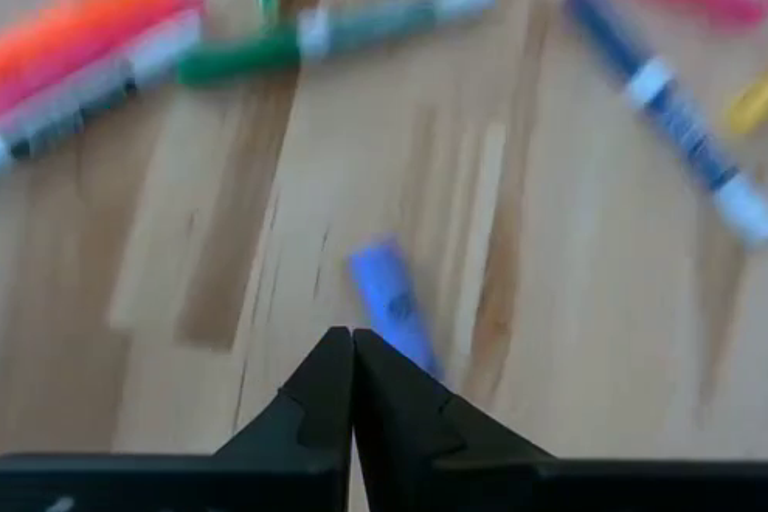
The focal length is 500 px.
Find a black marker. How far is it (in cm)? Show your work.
Pixel: (51, 117)
Edges: (9, 116), (32, 156)
Size in the image = √((32 - 9)² + (156 - 116)²) = 46 px
Physical size ≈ 1.5 cm
Distance from the camera = focal length × physical size / size in the image = 500 × 1.5 / 46 = 16.3 cm
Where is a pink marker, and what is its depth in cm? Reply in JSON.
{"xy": [55, 67], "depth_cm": 17.1}
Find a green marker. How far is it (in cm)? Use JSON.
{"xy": [328, 33], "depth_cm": 18.9}
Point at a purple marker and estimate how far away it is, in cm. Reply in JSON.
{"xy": [379, 270], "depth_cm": 17.6}
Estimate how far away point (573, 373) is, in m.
0.20
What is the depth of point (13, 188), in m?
0.17
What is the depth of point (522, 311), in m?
0.20
